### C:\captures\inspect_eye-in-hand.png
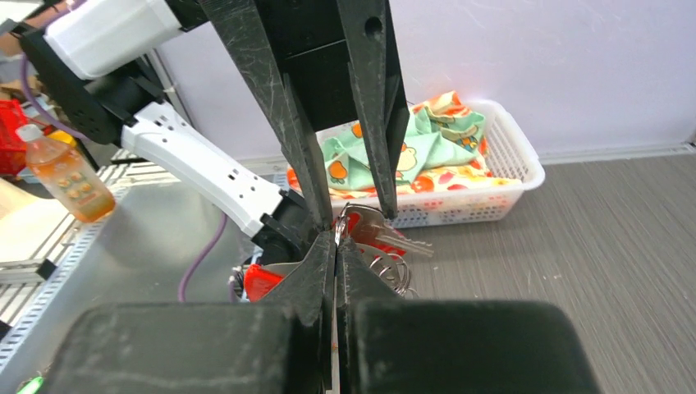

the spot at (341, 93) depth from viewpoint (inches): 7.5
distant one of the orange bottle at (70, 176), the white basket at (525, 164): orange bottle
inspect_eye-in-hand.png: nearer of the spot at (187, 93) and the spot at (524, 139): spot at (524, 139)
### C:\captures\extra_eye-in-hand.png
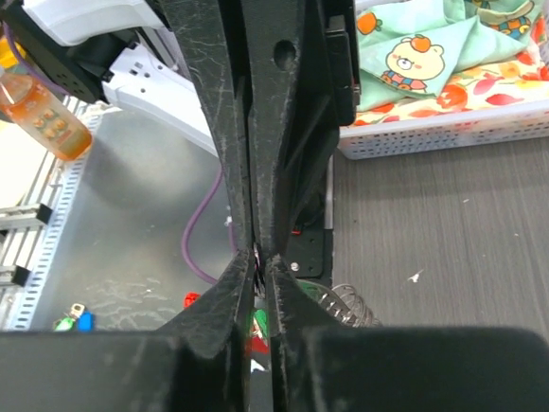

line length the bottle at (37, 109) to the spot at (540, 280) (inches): 29.7
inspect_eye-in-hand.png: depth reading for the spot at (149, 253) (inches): 25.0
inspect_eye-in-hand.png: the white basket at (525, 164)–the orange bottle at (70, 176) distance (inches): 30.7
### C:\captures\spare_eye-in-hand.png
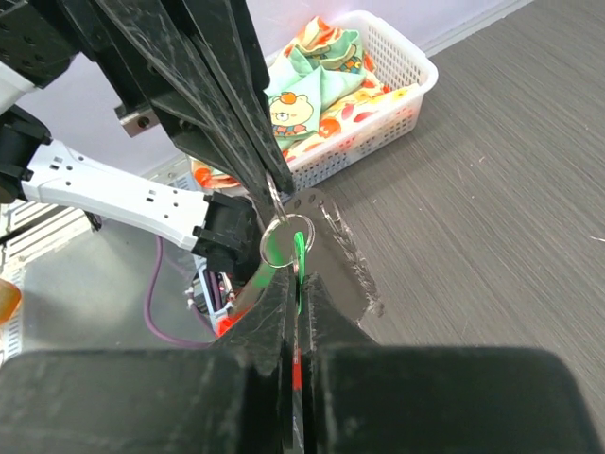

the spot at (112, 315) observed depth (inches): 26.1
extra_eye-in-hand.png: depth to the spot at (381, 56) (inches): 21.3
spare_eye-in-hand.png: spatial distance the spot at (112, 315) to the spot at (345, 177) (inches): 17.3
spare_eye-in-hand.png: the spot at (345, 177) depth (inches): 25.8
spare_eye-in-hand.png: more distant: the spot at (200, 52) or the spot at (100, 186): spot at (100, 186)
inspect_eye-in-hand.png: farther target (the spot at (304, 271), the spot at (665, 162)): spot at (665, 162)
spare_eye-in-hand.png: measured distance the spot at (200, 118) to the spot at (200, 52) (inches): 1.0
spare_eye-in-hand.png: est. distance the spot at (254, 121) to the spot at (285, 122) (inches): 19.3
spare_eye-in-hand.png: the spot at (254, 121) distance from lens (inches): 6.1
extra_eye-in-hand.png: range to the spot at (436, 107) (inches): 20.1
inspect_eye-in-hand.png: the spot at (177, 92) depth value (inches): 27.0
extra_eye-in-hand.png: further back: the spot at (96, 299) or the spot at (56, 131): spot at (56, 131)
